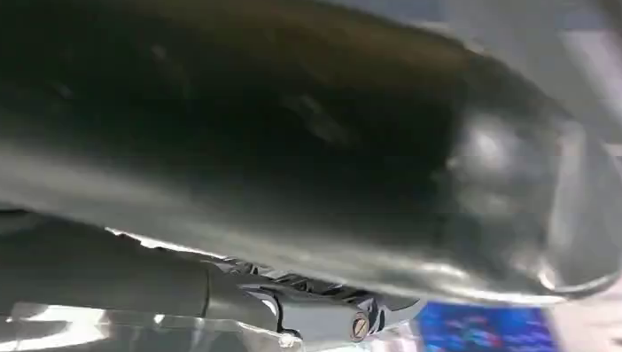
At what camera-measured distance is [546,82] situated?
77.9 cm

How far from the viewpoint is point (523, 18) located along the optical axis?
0.877m

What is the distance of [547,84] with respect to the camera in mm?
777

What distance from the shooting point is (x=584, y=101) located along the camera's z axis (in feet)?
2.545

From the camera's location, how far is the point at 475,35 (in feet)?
3.066

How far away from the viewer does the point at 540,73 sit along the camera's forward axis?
0.791 meters
